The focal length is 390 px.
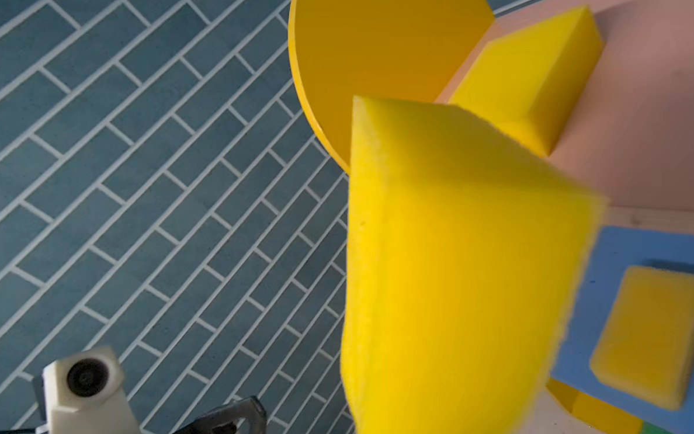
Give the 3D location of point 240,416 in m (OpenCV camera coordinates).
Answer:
(-0.061, 0.112, 0.252)

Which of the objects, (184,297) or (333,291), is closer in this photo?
(184,297)

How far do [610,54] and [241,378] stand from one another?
26.09 inches

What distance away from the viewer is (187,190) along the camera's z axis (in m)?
0.619

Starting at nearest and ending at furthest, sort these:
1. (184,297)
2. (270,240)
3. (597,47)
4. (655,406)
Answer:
(597,47), (655,406), (184,297), (270,240)

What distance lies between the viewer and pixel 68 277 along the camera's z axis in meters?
0.571

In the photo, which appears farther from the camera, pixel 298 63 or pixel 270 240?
pixel 270 240

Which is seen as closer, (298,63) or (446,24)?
(298,63)

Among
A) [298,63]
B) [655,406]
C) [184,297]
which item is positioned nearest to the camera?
[298,63]

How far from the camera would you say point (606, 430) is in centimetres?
42.4

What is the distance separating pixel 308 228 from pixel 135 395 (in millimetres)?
326

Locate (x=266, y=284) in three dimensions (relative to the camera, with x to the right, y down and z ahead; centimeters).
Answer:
(-12.3, 10.4, 68.5)

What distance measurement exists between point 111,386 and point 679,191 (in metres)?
0.319

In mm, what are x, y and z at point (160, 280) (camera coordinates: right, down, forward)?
(-255, 85, 617)

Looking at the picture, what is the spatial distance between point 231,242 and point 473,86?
0.504 meters

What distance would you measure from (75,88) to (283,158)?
0.265m

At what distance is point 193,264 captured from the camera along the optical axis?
63.3cm

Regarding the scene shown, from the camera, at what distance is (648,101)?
6.19 inches

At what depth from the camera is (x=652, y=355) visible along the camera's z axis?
0.296 metres

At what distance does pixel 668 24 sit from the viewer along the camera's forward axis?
0.589ft

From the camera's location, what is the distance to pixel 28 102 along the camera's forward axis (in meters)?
0.537

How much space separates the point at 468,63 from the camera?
1.070 ft

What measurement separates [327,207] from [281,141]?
0.130 m
